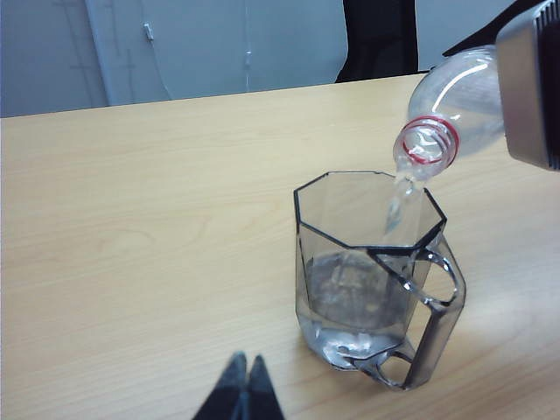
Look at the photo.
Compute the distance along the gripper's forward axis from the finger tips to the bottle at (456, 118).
0.149 m
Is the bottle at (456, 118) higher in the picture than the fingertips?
yes
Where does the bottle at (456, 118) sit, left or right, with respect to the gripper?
right
